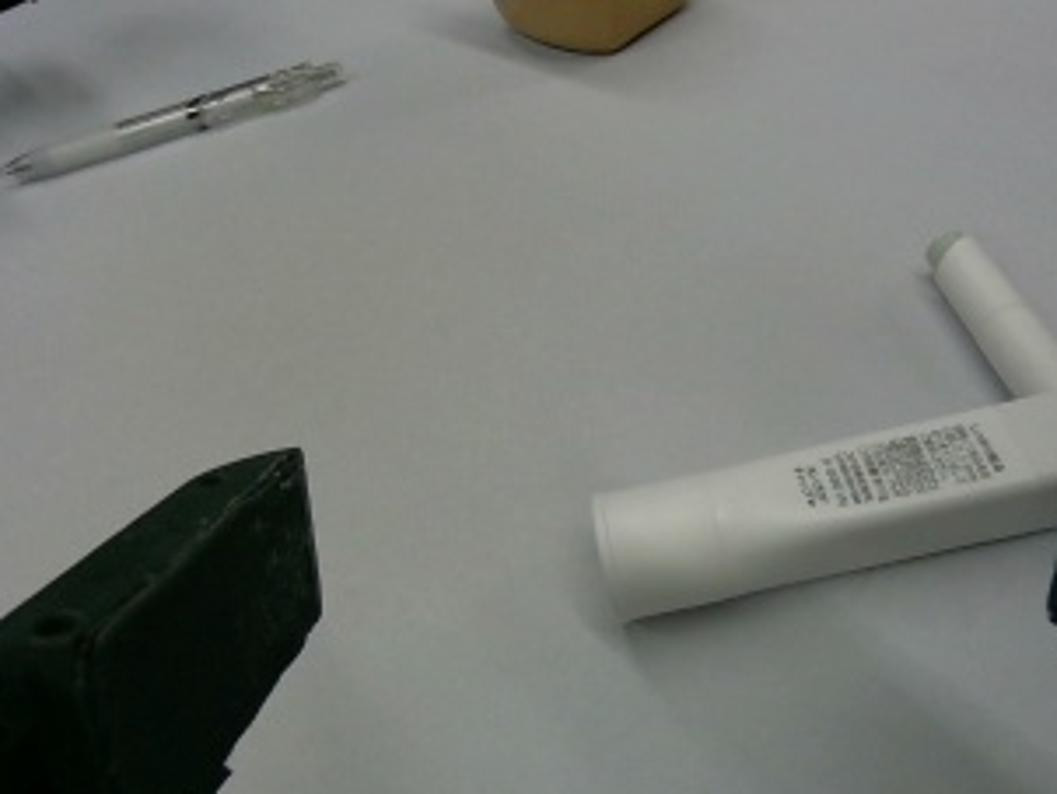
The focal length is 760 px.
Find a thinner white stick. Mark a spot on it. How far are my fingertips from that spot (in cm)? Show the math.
Where the fingertips would meet: pixel (671, 463), depth ≈ 11.2 cm
Thinner white stick: pixel (1020, 330), depth ≈ 16.2 cm
Ahead = object depth - fingertip depth = 16.2 - 11.2 = 5.0 cm
Right of the fingertips ≈ 7.8 cm
Down from the fingertips ≈ -2.5 cm
Distance = √(ahead² + right² + down²) = √(5.0² + 7.8² + (-2.5)²) = 9.6 cm
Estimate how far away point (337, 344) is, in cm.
21.5
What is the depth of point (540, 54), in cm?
30.3
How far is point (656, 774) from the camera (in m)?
0.13
